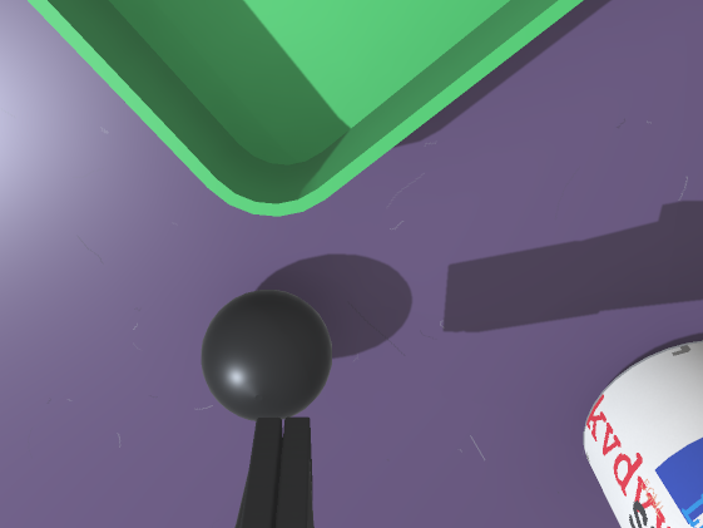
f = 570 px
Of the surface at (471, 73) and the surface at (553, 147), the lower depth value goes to the surface at (471, 73).
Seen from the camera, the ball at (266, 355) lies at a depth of 15.5 cm.
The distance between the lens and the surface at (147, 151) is 16.5 cm.
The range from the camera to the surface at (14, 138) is 16.3 cm.
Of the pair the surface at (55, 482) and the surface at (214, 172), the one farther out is the surface at (55, 482).
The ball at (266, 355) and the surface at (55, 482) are 13.5 cm apart.
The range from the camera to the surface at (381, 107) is 15.4 cm.
